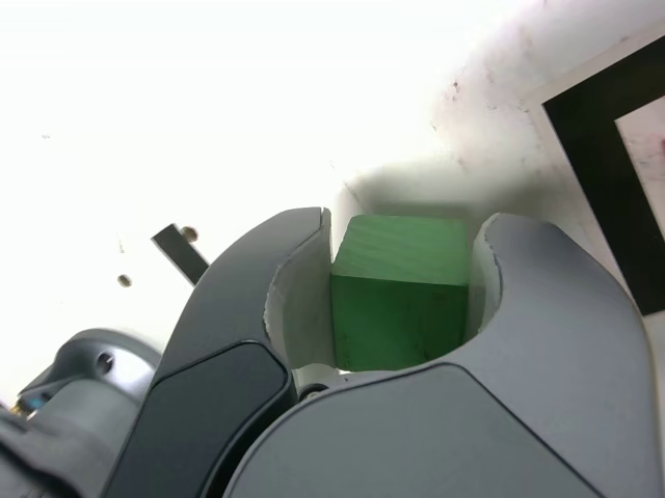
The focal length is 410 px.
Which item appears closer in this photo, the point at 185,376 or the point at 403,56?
the point at 185,376

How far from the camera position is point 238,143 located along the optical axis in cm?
18.1

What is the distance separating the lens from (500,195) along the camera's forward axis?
16.5 centimetres

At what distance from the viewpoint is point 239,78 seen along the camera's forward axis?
16.7cm

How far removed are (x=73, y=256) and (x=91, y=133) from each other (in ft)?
0.282

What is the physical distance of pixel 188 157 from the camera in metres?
0.191

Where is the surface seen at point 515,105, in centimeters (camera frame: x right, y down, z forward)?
(6.8, -5.3, 14.7)

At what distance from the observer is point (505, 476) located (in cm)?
4.8

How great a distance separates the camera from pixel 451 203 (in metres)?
0.171

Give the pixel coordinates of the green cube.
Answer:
(401, 297)

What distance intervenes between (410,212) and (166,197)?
12.2 centimetres

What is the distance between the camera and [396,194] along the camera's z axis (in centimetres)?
17.5

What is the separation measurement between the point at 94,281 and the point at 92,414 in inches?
3.17

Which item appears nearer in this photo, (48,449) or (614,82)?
(614,82)

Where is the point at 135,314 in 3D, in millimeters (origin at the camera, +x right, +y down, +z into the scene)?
(-123, 41, 256)

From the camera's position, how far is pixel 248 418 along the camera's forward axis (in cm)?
6.2

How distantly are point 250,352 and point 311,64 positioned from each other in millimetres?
125
